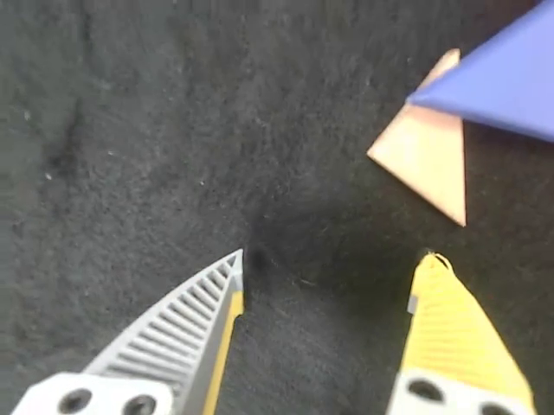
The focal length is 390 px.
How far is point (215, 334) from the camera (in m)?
0.10
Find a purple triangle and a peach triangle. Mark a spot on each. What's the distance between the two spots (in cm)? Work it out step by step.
Purple triangle: pixel (502, 78), depth ≈ 10.2 cm
Peach triangle: pixel (428, 156), depth ≈ 11.3 cm
Offset across the image ≈ 2.4 cm
Depth offset = 11.3 - 10.2 = 1.1 cm
Straight-line distance = √(offset across the image² + depth offset²) = √(2.4² + 1.1²) = 2.6 cm
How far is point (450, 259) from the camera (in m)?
0.13
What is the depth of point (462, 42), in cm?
11.0
